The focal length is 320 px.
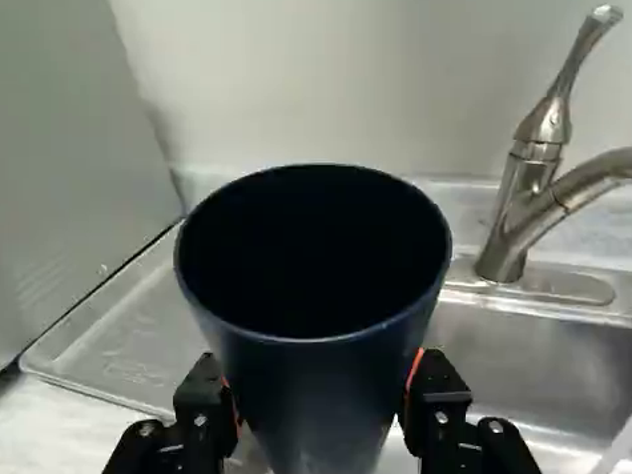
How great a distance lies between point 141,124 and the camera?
1.513 ft

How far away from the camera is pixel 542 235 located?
1.053 feet

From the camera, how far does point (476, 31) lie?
1.249ft

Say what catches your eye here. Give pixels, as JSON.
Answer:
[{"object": "cup", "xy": [319, 414]}]

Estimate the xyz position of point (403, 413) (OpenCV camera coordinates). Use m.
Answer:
(0.039, 0.079, 0.132)

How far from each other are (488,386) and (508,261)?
181 millimetres

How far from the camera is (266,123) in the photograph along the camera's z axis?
501mm

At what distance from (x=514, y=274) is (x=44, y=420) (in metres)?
0.523

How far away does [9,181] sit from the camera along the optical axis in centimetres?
30.7

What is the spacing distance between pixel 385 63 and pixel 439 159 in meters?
0.141

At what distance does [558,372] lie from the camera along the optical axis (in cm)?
36.8

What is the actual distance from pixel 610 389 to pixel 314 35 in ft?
1.858

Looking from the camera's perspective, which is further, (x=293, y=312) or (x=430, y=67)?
(x=430, y=67)

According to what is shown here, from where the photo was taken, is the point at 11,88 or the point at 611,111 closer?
the point at 11,88

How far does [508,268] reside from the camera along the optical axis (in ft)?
1.207

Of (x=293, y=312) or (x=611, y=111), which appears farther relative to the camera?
(x=611, y=111)

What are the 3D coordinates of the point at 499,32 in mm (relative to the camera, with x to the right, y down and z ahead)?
(201, -221, 375)

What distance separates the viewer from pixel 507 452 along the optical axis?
9.8 cm
